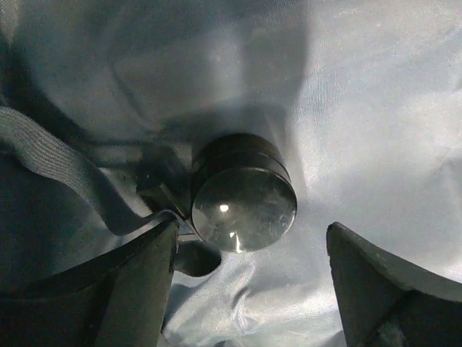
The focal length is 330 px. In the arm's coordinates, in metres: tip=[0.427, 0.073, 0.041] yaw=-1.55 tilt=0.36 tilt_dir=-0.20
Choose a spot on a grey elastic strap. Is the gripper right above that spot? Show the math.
Grey elastic strap: pixel (40, 151)
Spot straight below the gripper: (252, 228)
Gap right in the picture ≈ -0.075 m
Gap up in the picture ≈ 0.045 m
Picture right, in the arm's axes = (cos(yaw), sin(yaw)) = (cos(-1.55), sin(-1.55)) = (0.021, -1.000)
Picture up, in the arm's axes = (-sin(yaw), cos(yaw)) = (1.000, 0.021)
Move = gap right × picture right + gap up × picture up = -0.075 × (0.021, -1.000) + 0.045 × (1.000, 0.021) = (0.043, 0.076) m
Target = tip + move = (0.427, 0.073) + (0.043, 0.076) = (0.470, 0.149) m
Distance to move = √(0.043² + 0.076²) = 0.087 m
Lined up (within 0.02 m)? 0.087 ≥ 0.02, so no
